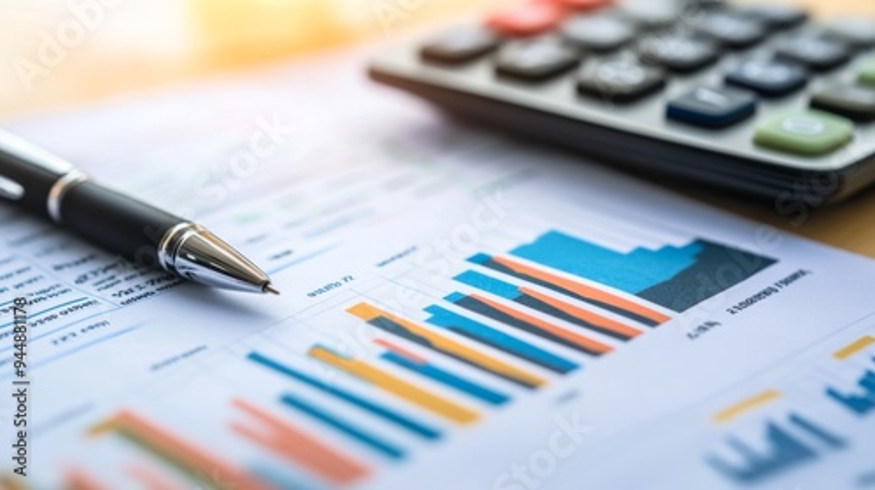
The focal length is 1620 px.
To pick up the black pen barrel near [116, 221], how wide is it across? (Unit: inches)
0.5 inches.
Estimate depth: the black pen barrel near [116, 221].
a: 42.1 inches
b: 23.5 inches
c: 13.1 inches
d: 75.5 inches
c: 13.1 inches
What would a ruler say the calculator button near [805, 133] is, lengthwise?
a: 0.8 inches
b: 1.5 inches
a: 0.8 inches
